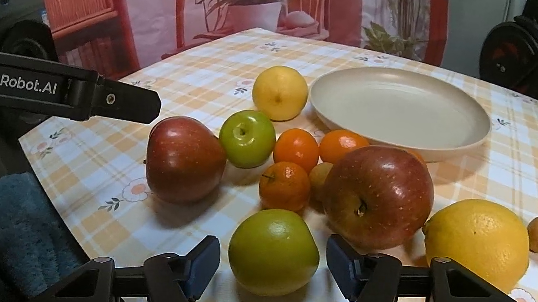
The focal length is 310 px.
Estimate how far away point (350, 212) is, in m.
0.164
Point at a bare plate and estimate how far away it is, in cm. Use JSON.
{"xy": [401, 108], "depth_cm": 31.6}
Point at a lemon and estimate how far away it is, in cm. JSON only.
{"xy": [278, 88], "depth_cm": 27.8}
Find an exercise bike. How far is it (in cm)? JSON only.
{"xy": [510, 53], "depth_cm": 97.7}
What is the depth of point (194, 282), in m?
0.095
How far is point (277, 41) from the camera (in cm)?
57.5
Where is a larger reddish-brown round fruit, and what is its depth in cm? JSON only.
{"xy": [186, 158], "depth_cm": 18.9}
